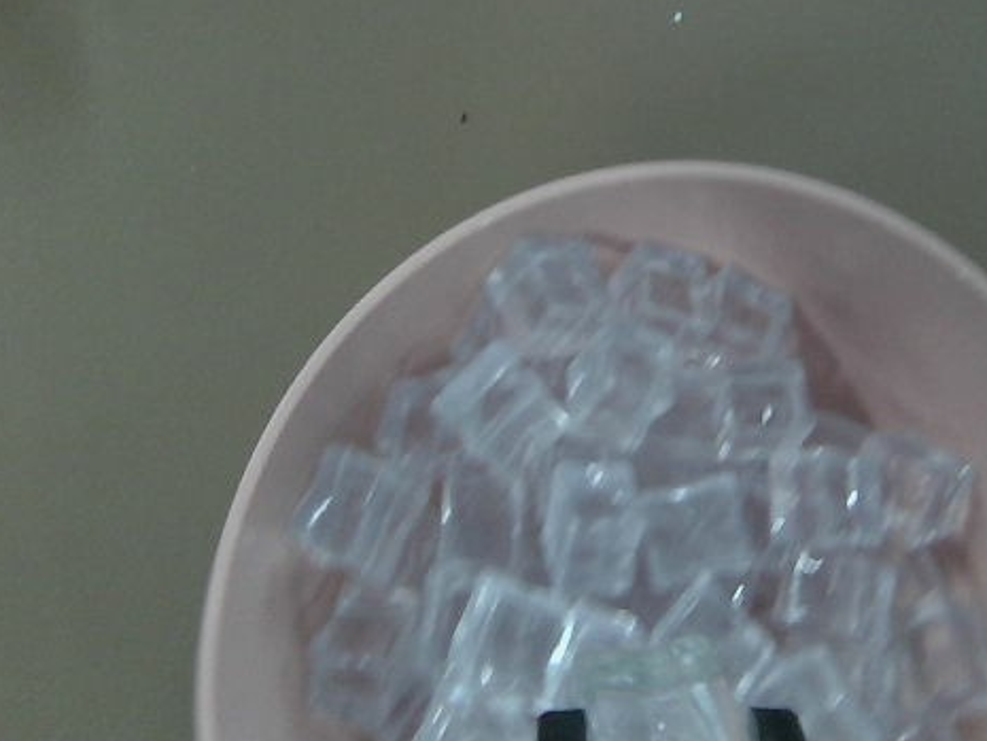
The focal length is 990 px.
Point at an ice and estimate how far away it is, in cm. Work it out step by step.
Pixel: (591, 525)
Opposite edges: (592, 463), (592, 595)
Size in the image = 595 - 463 = 132 px
True size ≈ 3.1 cm
Depth = focal length × true size / size in the image = 990 × 3.1 / 132 = 23.2 cm
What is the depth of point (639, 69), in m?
0.340
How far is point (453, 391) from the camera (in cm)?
23.5
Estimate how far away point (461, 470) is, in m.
0.242
